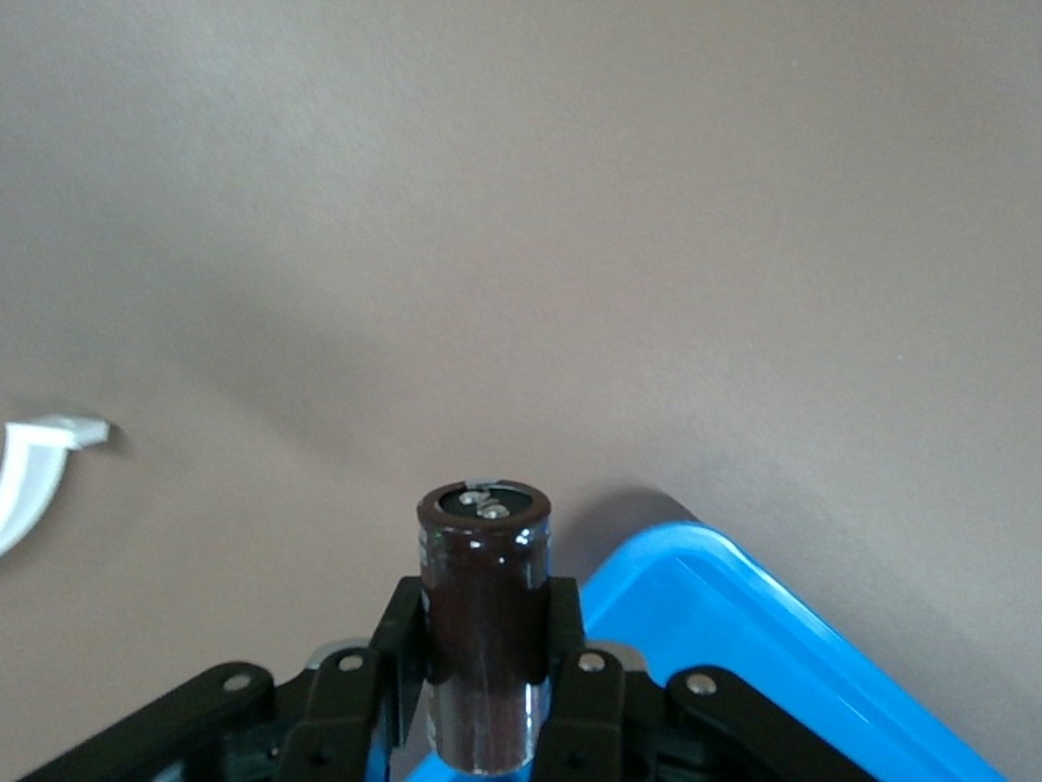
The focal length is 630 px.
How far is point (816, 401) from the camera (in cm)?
30.2
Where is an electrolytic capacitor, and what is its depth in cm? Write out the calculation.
Pixel: (485, 628)
Edges: (427, 631), (549, 631)
Span in the image = 549 - 427 = 122 px
Actual span ≈ 2.7 cm
Depth = focal length × actual span / span in the image = 630 × 2.7 / 122 = 13.9 cm
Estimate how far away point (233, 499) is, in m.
0.289
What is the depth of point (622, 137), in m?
0.279
